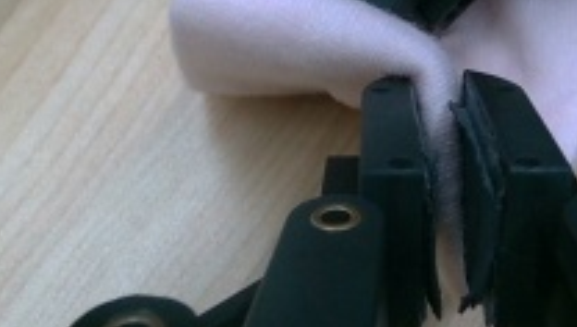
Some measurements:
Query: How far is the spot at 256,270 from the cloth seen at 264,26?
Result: 5.4 centimetres or so.
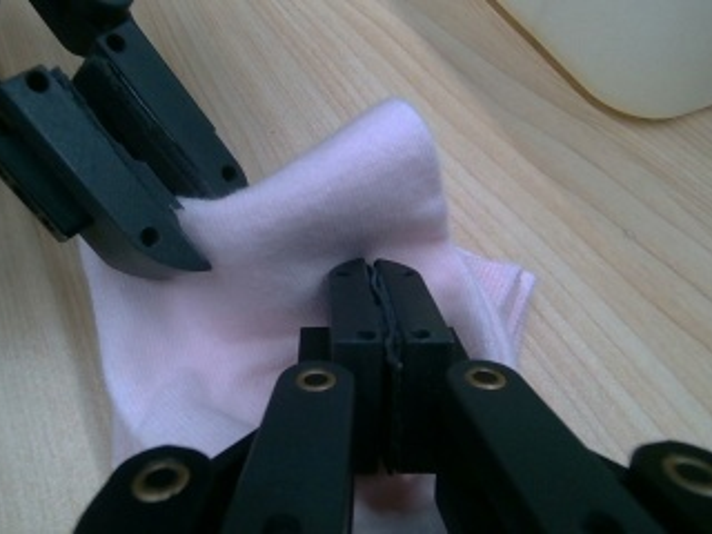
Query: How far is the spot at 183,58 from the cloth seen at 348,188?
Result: 11.5 centimetres or so.
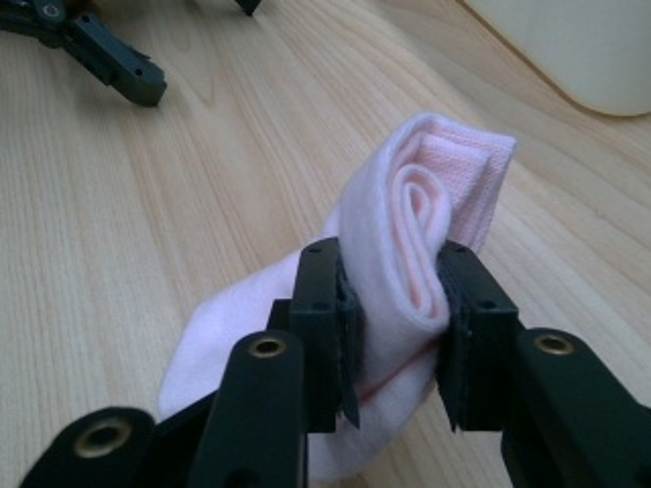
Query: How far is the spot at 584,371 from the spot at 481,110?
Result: 15.7 centimetres or so.
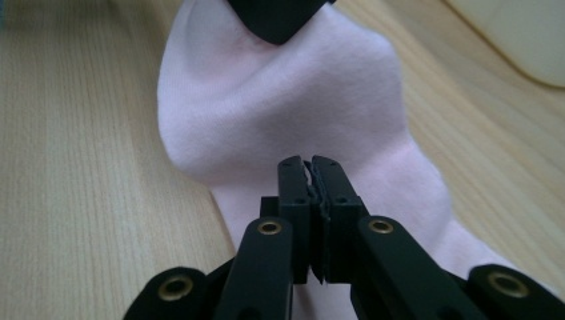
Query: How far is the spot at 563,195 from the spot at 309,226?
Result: 13.2 centimetres or so.
